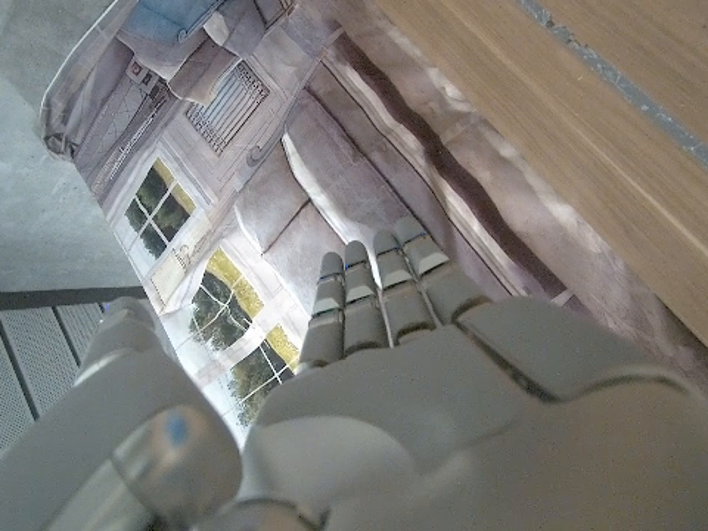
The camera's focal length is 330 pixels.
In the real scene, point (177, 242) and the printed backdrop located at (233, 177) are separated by 8.5 in, point to point.
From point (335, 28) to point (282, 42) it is 5.7 in.
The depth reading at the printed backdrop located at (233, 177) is 29.5 in.
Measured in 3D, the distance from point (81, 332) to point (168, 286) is 36.4 in.
